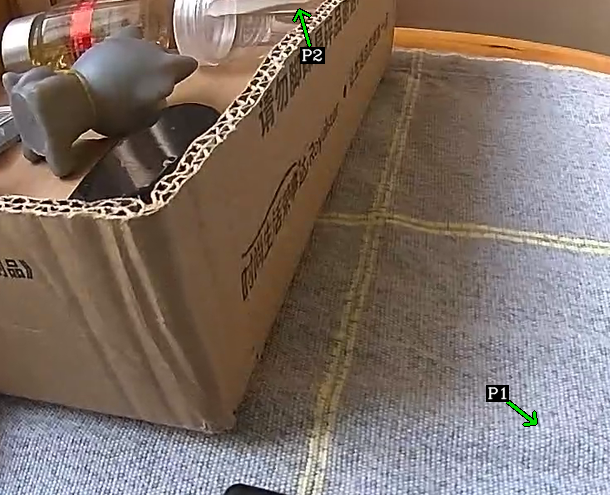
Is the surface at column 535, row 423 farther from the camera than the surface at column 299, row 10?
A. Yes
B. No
B
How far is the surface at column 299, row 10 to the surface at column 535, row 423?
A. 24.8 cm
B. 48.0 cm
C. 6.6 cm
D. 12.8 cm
A
